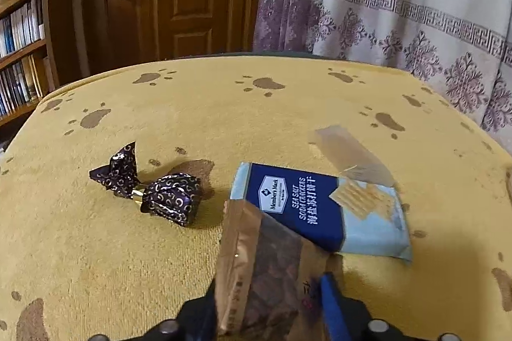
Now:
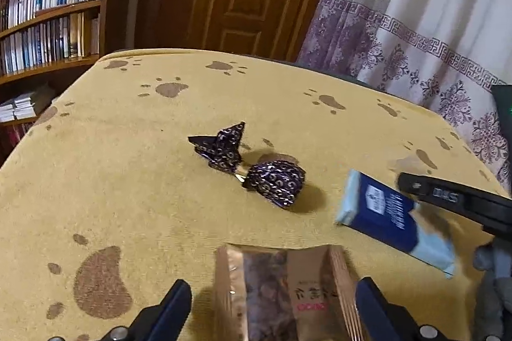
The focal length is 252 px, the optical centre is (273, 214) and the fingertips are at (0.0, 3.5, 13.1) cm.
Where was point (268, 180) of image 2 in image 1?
[157, 201]
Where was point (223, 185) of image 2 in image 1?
[129, 214]
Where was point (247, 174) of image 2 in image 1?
[142, 198]
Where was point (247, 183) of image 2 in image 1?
[145, 208]
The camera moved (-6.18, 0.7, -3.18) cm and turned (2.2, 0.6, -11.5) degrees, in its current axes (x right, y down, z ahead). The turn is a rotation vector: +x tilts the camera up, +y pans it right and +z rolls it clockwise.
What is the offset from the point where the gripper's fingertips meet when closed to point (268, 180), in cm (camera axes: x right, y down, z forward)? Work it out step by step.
Match in image 1: (157, 201)
Lens distortion: small
Without the rotation = (157, 201) rotated by (-2.2, -0.6, 11.5) degrees = (158, 187)
Shift in x = 158 - 268 = -110 px
Pixels from centre = 158 - 273 = -115 px
Depth = (focal length * move right - pixels from centre * move ahead) / shift = (252 * (-6.18) - (-115) * (-3.18)) / (-110) = (-1557.36 - 365.7) / (-110) = -1923.06 / (-110) = 17.5 cm
Right of the camera = (x - centre x) * depth / focal length = (268 - 273) * 17.5 / 252 = -0.3 cm
Down from the camera = (y - centre y) * depth / focal length = (180 - 214) * 17.5 / 252 = -2.4 cm
Offset = (right, down, depth) - fingertips = (-0.3, -2.4, 17.5) - (0.0, 3.5, 13.1) = (-0.3, -5.9, 4.4) cm
Between the fingers? no
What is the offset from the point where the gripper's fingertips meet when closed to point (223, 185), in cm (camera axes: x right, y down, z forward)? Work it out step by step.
Match in image 1: (129, 214)
Lens distortion: too large to triangulate
Estimated depth: about 18.0 cm
Right of the camera = (x - centre x) * depth / focal length = (223 - 273) * 18.0 / 252 = -3.6 cm
Down from the camera = (y - centre y) * depth / focal length = (185 - 214) * 18.0 / 252 = -2.1 cm
Offset = (right, down, depth) - fingertips = (-3.6, -2.1, 18.0) - (0.0, 3.5, 13.1) = (-3.6, -5.6, 4.9) cm
Between the fingers? no
